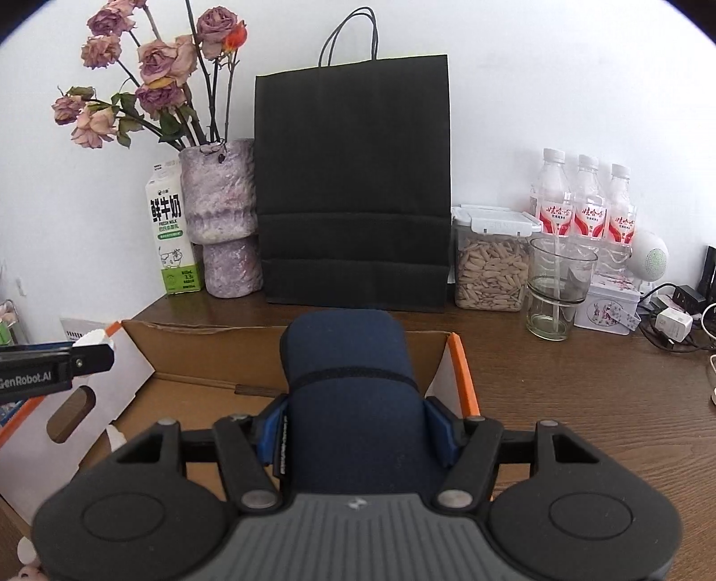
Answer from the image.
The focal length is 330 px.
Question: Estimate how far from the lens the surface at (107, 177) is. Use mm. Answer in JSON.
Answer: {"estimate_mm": 545}

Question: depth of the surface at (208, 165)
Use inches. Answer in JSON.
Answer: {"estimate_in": 15.1}

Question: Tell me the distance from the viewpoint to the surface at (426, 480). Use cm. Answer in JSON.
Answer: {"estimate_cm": 9.4}

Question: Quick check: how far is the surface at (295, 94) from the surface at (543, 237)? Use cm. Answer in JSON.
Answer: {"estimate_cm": 35.8}

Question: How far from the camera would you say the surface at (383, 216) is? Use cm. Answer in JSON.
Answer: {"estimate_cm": 38.5}

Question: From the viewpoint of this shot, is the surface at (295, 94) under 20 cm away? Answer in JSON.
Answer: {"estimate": false}

